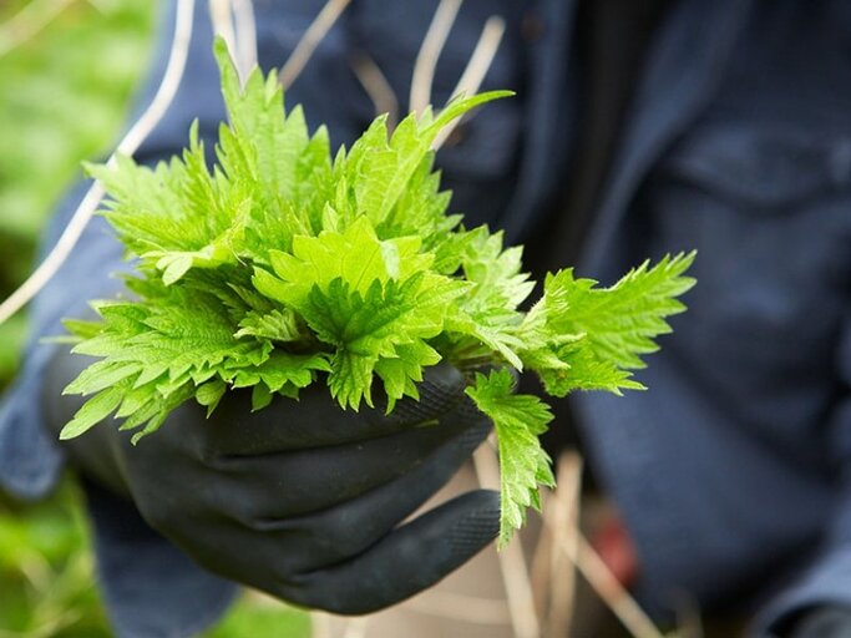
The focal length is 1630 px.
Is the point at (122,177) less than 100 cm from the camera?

Yes.

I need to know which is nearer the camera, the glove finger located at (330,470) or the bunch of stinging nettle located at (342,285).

The bunch of stinging nettle is closer.

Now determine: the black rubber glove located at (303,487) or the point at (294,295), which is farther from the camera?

The black rubber glove located at (303,487) is further away.

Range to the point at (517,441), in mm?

I'd say 501 mm.

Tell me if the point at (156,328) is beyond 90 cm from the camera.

No.

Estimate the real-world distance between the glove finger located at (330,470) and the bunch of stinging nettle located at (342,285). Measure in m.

About 0.100 m, straight-line.

